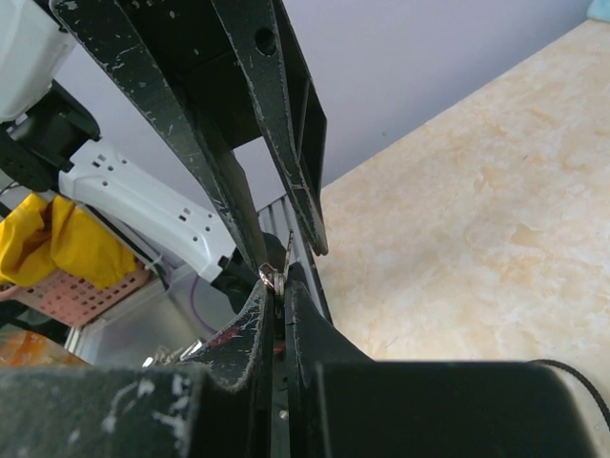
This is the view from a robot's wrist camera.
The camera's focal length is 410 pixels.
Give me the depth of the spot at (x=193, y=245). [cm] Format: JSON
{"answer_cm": 44.7}
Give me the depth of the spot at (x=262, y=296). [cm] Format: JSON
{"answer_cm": 12.3}
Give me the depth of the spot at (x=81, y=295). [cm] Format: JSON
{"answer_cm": 82.3}
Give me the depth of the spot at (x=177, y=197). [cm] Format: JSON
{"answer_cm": 46.4}
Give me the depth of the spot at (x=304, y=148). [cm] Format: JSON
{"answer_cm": 18.1}
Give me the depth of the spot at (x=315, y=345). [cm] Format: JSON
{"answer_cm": 8.7}
